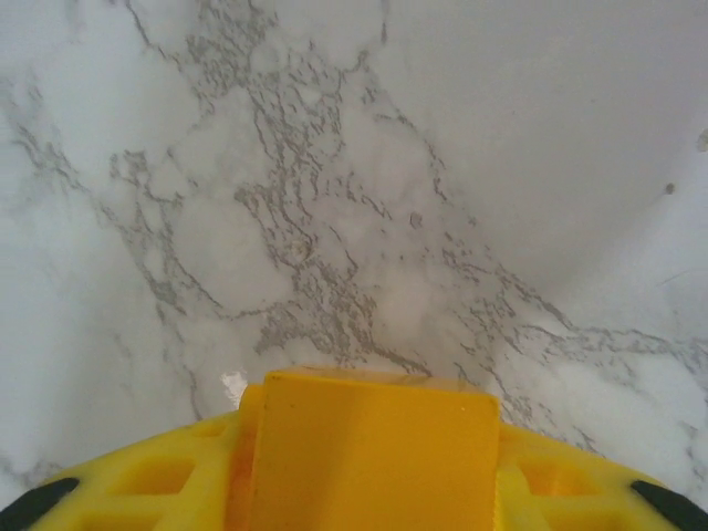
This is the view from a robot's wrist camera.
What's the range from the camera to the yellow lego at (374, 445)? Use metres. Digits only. 0.067
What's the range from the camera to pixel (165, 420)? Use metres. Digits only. 0.112
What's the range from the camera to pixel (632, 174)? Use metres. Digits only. 0.106
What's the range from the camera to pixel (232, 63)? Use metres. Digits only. 0.127
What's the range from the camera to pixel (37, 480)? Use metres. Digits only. 0.115
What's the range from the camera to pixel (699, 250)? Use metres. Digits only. 0.101
